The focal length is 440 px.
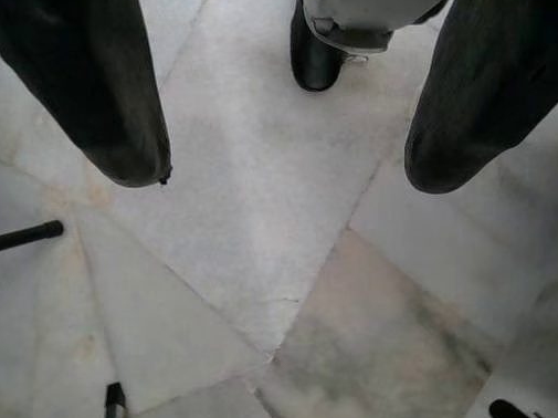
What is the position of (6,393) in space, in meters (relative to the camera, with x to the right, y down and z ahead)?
(-0.410, 0.276, 0.655)

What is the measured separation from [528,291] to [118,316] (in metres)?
0.602

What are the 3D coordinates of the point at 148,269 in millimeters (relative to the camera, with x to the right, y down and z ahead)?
(-189, 87, 635)

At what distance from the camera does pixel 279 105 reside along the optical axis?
609mm

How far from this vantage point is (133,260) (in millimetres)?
633

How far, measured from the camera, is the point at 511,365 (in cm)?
65.4

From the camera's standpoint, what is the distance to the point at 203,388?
65.6 cm

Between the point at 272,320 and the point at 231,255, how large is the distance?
4.42 inches

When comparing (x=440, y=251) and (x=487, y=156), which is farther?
(x=440, y=251)

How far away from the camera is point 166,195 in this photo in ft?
2.043

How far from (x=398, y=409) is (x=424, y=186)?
0.657 m

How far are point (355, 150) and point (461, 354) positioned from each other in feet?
1.125

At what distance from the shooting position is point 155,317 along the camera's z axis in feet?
2.110

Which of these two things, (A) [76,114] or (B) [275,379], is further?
(B) [275,379]

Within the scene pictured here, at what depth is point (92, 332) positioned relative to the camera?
2.116ft

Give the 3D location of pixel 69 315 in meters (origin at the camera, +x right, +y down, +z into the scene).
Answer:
(-0.308, 0.156, 0.642)

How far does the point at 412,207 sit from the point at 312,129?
180 mm

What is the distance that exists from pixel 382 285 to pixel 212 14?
44.5 cm

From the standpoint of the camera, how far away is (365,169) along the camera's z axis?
619 mm

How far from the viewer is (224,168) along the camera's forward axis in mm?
619
